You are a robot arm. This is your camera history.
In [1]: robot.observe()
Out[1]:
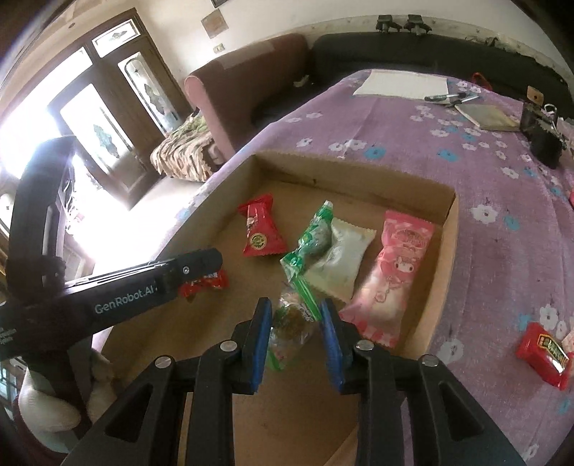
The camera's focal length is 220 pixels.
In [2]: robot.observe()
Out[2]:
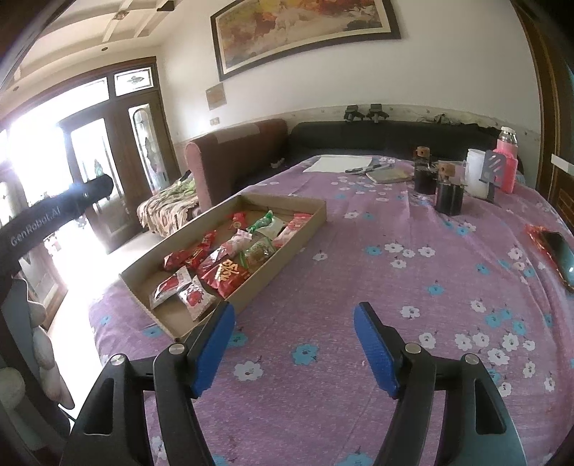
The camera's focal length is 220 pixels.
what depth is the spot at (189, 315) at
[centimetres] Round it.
23 centimetres
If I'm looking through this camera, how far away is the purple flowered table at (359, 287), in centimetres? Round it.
24 centimetres
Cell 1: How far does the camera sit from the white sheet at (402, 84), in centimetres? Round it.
32 centimetres
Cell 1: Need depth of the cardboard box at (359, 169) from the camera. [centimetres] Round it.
16 centimetres
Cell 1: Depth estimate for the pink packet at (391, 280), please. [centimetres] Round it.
12 centimetres
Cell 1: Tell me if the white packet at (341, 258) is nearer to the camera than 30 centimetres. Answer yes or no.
Yes
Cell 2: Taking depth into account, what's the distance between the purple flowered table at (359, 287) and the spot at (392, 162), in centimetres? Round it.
54 centimetres
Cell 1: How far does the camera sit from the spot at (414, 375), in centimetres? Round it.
6 centimetres
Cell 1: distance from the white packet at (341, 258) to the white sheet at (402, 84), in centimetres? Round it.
42 centimetres
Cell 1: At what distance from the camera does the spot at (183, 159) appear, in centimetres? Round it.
158 centimetres
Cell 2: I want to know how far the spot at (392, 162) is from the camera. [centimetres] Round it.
61 centimetres
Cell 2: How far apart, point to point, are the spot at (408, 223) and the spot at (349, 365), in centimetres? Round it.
25 centimetres
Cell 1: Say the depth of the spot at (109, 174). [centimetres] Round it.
189 centimetres
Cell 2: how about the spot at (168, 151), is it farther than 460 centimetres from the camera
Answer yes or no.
No
